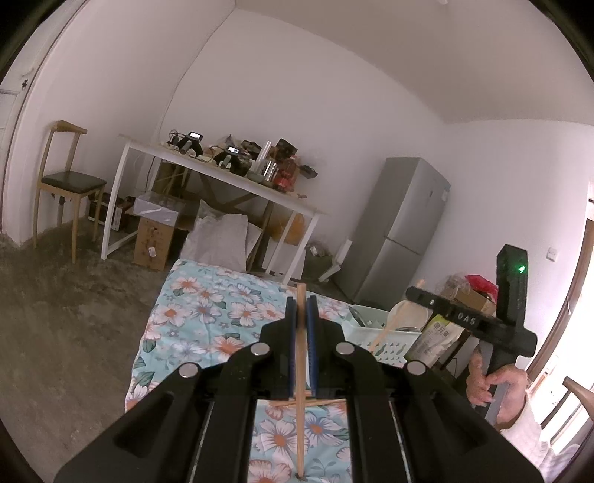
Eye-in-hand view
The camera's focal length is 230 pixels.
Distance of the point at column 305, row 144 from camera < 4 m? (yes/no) Yes.
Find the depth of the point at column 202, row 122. About 2.0 m.
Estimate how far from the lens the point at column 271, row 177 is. About 1.5 m.
